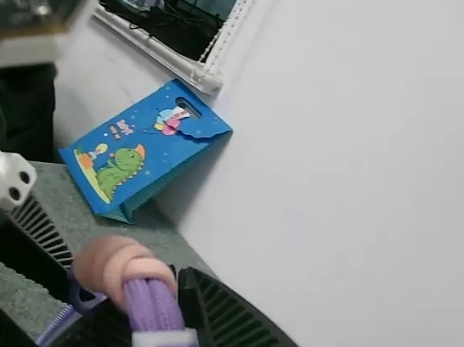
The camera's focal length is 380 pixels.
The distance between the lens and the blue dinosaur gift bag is 68.6 centimetres.
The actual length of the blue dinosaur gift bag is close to 26.9 centimetres.
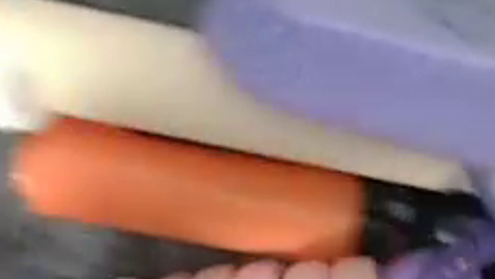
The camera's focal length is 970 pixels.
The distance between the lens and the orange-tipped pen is 12.3 centimetres.
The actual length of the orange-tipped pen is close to 4.5 centimetres.
